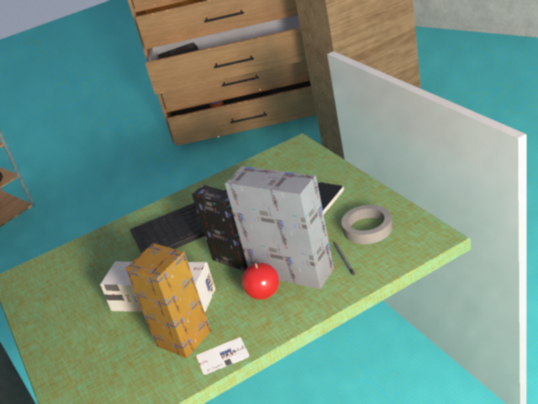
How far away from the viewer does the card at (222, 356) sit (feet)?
around 4.2 feet
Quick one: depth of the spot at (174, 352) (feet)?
around 4.3 feet
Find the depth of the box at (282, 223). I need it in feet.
around 4.3 feet
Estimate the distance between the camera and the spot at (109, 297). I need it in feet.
around 4.6 feet
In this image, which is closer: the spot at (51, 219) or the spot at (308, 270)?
the spot at (308, 270)
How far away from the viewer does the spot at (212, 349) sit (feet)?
around 4.2 feet
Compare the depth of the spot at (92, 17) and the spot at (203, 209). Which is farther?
the spot at (92, 17)
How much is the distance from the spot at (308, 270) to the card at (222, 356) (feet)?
around 0.8 feet
